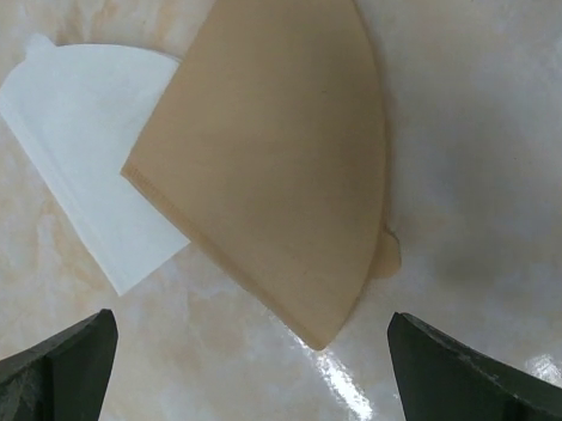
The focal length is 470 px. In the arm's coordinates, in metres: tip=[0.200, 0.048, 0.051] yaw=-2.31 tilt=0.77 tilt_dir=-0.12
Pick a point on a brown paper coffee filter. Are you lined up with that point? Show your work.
Brown paper coffee filter: pixel (260, 151)
Spot straight below the gripper: (303, 285)
Offset right in the image ≈ -0.019 m
Offset up in the image ≈ 0.050 m
Image right, in the arm's axes = (cos(yaw), sin(yaw)) = (cos(-2.31), sin(-2.31)) = (-0.674, -0.739)
Image up, in the arm's axes = (-sin(yaw), cos(yaw)) = (0.739, -0.674)
Move = offset right × image right + offset up × image up = -0.019 × (-0.674, -0.739) + 0.050 × (0.739, -0.674) = (0.050, -0.020) m
New position = tip + move = (0.200, 0.048) + (0.050, -0.020) = (0.250, 0.028) m
Distance to move = √(0.050² + (-0.020)²) = 0.054 m
Lined up (within 0.02 m)? 0.054 ≥ 0.02, so no
